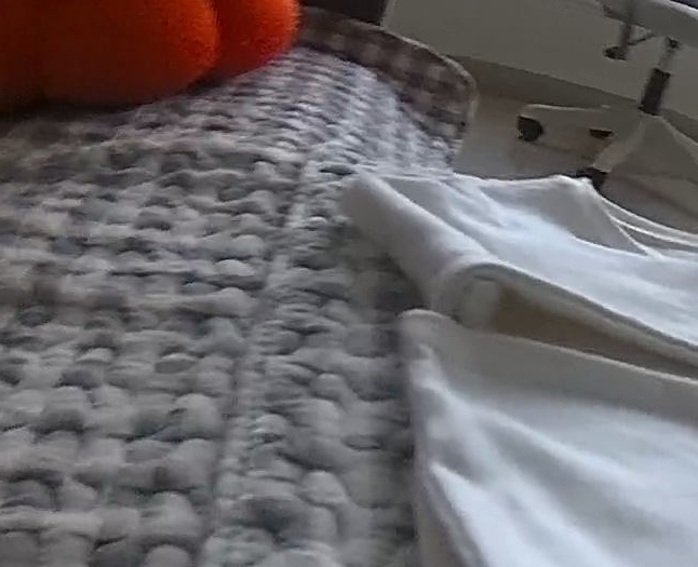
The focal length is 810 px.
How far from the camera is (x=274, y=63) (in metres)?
0.70

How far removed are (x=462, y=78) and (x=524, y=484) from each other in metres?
0.66

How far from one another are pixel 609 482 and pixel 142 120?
402 mm

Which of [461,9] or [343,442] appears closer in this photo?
[343,442]

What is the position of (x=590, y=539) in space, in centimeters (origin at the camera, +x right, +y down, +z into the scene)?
(6.6, 7.0, 20.7)

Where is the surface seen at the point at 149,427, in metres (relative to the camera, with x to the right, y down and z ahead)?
(-0.068, 0.045, 0.266)

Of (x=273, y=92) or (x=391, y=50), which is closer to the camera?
(x=273, y=92)

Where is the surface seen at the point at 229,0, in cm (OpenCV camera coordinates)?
(-9.4, -21.4, 57.5)

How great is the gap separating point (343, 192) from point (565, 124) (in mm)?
1750

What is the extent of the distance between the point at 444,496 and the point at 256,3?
0.49 meters

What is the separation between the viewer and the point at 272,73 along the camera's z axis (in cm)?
66.7

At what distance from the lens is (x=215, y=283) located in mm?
349

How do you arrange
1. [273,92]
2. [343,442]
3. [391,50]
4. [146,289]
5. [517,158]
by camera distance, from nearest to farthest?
[343,442]
[146,289]
[273,92]
[391,50]
[517,158]

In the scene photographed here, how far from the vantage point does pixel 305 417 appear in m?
0.26

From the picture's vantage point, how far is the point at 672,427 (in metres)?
0.27

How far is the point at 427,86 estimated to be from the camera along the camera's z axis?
0.81 metres

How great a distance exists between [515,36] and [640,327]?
2.18m

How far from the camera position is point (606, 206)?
1.445ft

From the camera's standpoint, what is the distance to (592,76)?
2.33 metres

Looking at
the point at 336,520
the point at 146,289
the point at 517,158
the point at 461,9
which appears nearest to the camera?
the point at 336,520

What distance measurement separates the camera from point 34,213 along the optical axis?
37.5cm

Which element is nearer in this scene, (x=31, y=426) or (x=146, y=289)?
(x=31, y=426)
